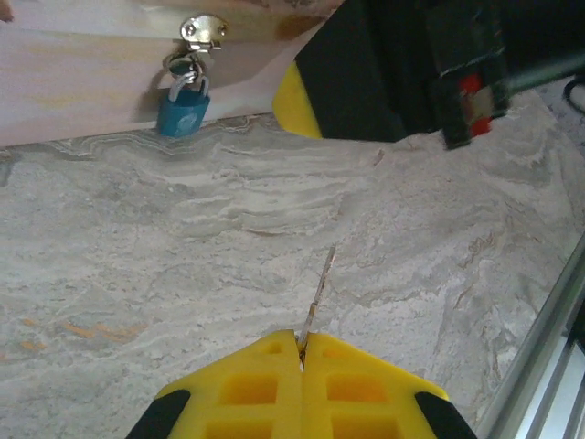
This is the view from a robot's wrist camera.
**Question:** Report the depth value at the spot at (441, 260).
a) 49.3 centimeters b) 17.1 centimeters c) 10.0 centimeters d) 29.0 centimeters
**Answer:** d) 29.0 centimeters

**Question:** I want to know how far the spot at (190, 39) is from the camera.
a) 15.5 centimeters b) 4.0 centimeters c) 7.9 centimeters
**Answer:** a) 15.5 centimeters

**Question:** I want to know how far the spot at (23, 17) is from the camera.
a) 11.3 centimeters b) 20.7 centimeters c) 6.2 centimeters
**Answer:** a) 11.3 centimeters

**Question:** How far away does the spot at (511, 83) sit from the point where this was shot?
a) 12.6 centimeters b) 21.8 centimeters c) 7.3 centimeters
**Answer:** a) 12.6 centimeters

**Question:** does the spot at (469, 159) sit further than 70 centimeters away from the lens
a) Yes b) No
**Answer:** b) No

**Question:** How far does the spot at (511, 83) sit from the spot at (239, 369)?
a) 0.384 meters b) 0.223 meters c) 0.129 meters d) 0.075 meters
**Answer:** c) 0.129 meters

